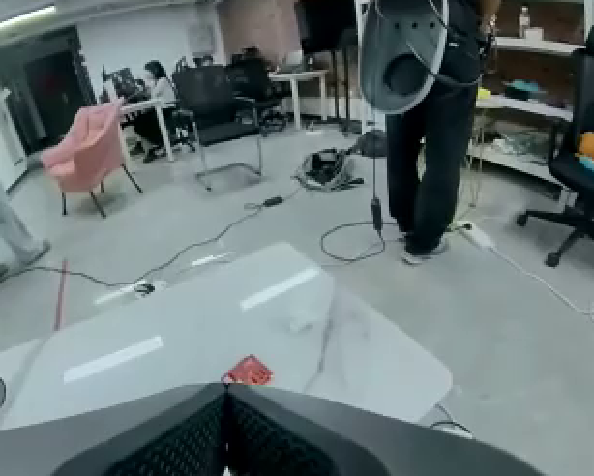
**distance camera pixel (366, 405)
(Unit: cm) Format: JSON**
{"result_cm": 39.0}

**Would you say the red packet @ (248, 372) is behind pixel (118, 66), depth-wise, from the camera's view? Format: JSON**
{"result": false}

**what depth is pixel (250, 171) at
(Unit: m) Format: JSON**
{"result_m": 2.539}

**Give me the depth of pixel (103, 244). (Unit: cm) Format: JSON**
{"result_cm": 160.4}

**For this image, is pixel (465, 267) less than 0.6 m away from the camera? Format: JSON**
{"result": false}

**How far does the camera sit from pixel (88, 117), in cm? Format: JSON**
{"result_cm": 213.5}

